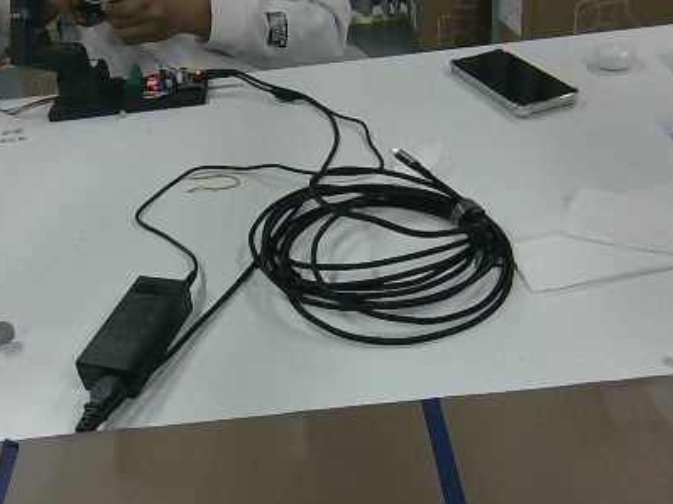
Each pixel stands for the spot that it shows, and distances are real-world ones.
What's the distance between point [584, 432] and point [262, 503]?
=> Around 0.170m, point to point.
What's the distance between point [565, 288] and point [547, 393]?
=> Around 0.207m, point to point.
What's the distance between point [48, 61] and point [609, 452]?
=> Around 0.815m, point to point.
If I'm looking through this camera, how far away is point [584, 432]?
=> Roughly 0.413m from the viewpoint.
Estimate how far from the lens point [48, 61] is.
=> It's 0.958m away.
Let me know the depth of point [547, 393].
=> The camera is 0.437m from point [547, 393].
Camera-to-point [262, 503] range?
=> That's 0.392m.
